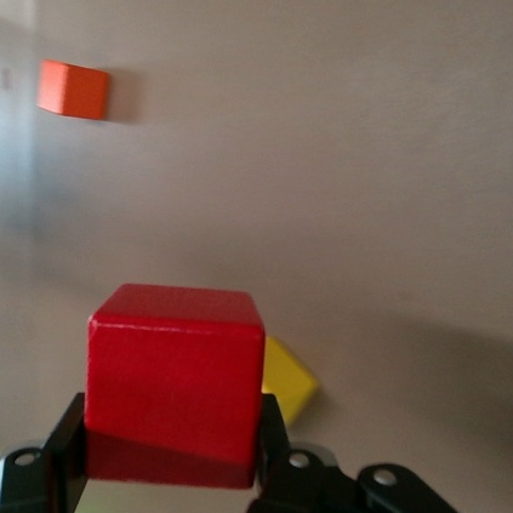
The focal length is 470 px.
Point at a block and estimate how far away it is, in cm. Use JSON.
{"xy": [175, 353], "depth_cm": 13.3}
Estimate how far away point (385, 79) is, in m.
0.276
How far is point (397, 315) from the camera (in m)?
0.281
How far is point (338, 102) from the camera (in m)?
0.299
